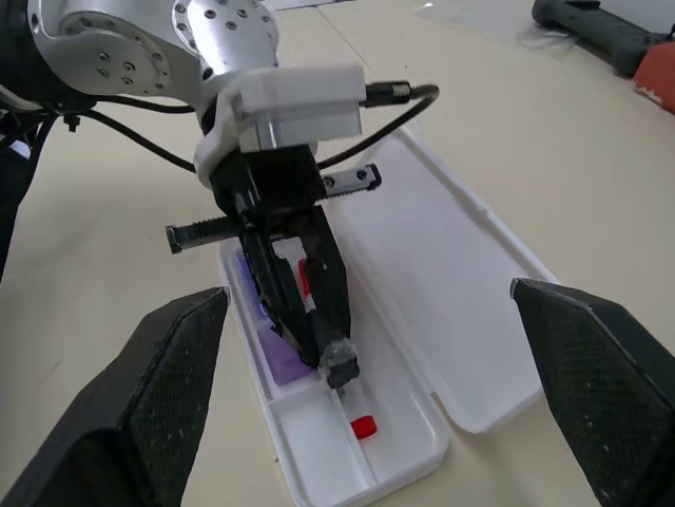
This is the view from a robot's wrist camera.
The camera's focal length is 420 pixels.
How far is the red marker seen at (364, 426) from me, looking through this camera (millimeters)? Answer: 225 mm.
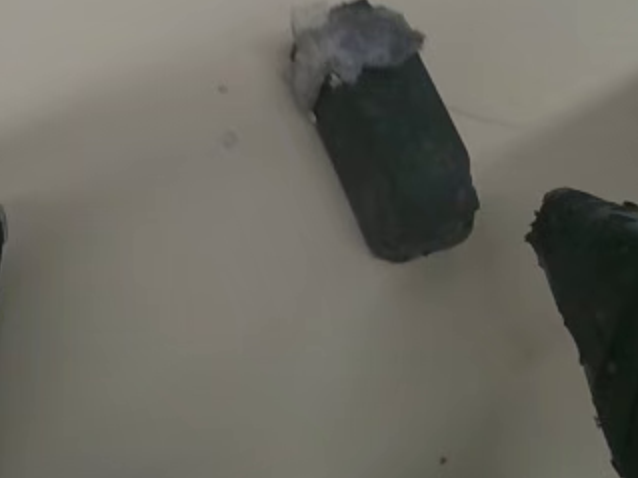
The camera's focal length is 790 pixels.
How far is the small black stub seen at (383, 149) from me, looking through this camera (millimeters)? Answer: 115 mm.
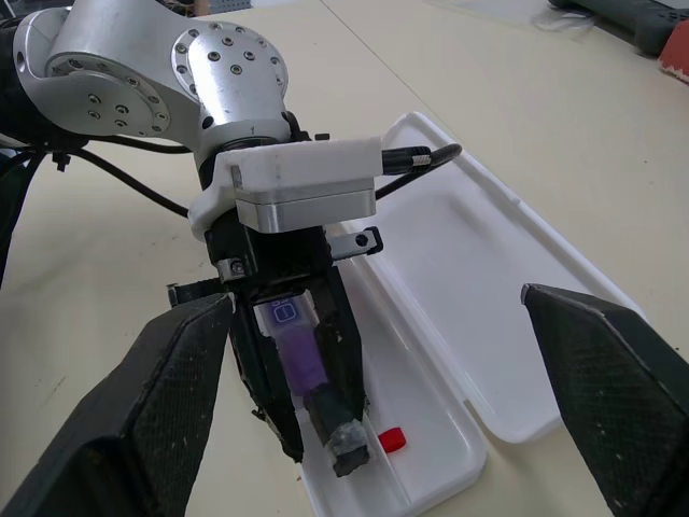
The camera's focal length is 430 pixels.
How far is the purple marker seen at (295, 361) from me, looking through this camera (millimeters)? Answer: 233 mm.
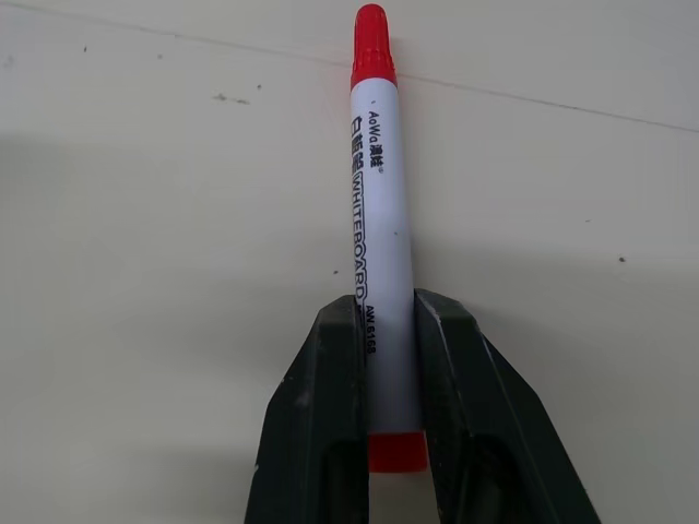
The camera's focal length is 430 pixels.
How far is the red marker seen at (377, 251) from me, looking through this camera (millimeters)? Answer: 98 mm.
